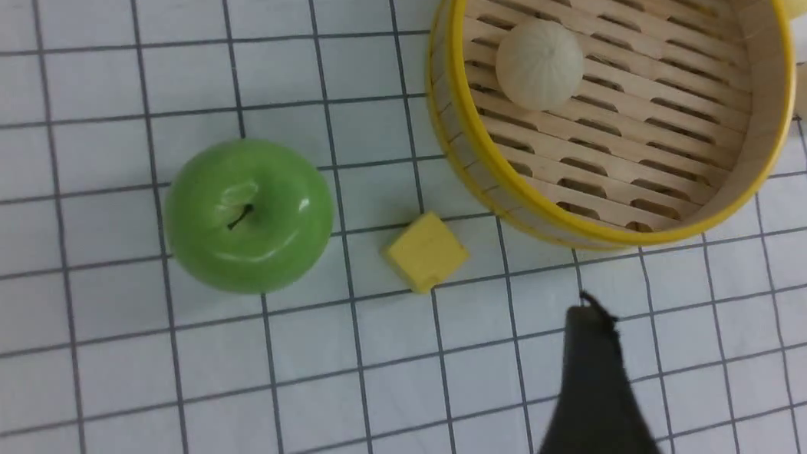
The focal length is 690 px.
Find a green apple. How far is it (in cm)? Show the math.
Pixel: (250, 207)
Edges: (248, 139), (248, 293)
Size in pixels = 293 − 139 = 154 px
True size ≈ 7.4 cm
Distance from the camera = focal length × true size / size in pixels = 690 × 7.4 / 154 = 33.2 cm
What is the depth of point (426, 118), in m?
0.431
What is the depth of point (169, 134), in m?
0.386
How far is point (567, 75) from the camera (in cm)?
39.7
